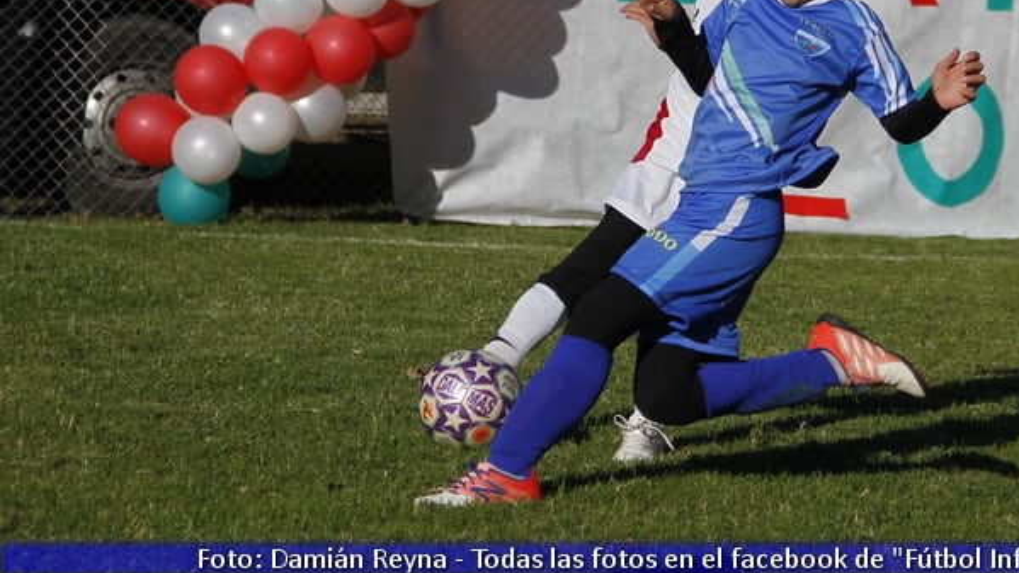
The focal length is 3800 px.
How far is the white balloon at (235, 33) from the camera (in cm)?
1962.5
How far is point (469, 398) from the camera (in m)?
9.867
